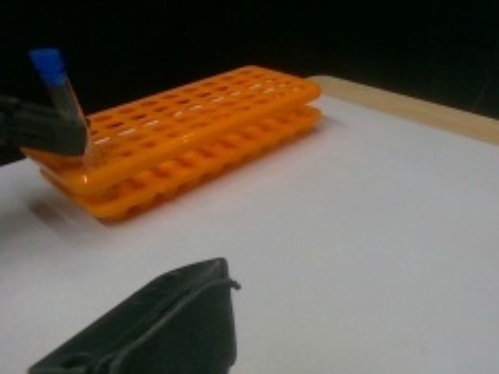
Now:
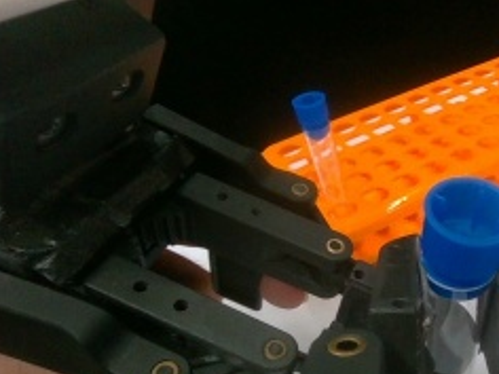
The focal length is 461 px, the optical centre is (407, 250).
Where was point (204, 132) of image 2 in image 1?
moved
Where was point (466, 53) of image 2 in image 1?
hidden
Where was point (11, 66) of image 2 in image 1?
out of view
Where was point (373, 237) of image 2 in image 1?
[127, 188]
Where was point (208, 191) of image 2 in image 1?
out of view
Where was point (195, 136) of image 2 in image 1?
moved
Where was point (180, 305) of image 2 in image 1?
out of view
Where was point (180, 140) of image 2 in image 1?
moved
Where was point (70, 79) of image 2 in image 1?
out of view
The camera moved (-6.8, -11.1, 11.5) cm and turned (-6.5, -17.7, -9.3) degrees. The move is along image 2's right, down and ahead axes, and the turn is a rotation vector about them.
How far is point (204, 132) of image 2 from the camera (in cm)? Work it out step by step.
Same point in image 1: it moved, so can't triangulate
Depth: about 13.5 cm
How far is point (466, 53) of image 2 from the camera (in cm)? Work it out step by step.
Same point in image 1: hidden, so can't triangulate
Depth: about 131.8 cm
